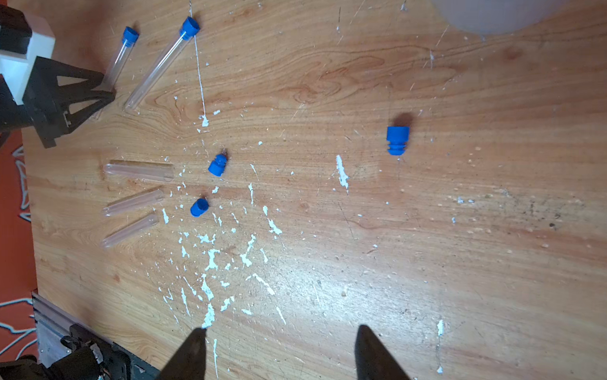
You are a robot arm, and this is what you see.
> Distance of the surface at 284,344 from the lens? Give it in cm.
That's 28.5 cm.
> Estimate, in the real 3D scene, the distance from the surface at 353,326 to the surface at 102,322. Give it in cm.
roughly 47.5 cm
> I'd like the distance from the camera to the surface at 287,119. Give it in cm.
26.0 cm.
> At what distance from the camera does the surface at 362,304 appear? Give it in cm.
It's roughly 24.5 cm from the lens.
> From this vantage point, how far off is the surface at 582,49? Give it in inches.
6.9 in.
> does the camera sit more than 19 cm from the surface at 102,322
Yes
